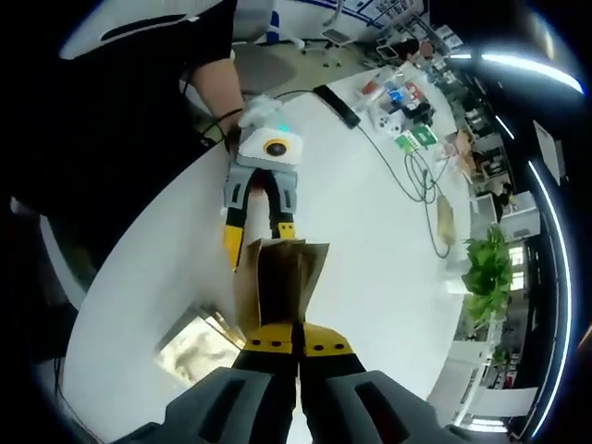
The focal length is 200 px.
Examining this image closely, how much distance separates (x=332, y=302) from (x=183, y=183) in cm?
34.3

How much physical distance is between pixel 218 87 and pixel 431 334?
93.8cm

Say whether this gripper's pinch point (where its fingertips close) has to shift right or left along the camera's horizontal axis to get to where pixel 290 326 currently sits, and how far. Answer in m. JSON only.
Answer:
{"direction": "left", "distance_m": 0.020}

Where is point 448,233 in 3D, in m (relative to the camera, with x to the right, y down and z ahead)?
(0.615, 0.022, 0.686)

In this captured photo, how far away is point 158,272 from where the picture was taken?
224 millimetres

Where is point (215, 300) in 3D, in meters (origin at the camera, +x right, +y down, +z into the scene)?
(-0.136, 0.108, 0.260)

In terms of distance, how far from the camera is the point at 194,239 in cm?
26.2

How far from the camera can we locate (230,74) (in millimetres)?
257

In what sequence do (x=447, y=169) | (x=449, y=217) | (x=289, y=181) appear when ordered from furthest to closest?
(x=447, y=169), (x=449, y=217), (x=289, y=181)

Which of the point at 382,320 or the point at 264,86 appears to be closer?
the point at 382,320

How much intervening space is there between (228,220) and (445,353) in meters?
1.04

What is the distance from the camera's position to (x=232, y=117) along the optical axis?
27.3 centimetres

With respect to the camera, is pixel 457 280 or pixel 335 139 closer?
pixel 335 139

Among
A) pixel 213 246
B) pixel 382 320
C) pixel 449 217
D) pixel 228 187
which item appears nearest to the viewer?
pixel 228 187

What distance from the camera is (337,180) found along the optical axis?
1.396 ft

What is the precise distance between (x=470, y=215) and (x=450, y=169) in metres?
0.40

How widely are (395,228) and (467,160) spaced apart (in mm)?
1091

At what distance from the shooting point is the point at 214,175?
293mm

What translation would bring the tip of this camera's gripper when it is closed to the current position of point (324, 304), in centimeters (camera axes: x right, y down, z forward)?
(2.4, 8.9, 22.5)

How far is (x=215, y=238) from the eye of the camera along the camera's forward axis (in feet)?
0.92

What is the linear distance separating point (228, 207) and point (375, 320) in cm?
40.3

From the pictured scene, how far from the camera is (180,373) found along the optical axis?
18.7 cm

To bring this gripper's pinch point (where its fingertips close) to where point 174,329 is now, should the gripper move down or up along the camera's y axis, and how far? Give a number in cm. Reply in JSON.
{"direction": "down", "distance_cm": 9.6}

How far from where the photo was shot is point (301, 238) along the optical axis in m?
0.35

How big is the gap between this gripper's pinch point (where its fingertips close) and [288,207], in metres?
0.14

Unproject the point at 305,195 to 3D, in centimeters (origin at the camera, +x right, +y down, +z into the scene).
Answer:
(0.1, -6.3, 37.7)

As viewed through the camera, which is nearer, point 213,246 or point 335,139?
point 213,246
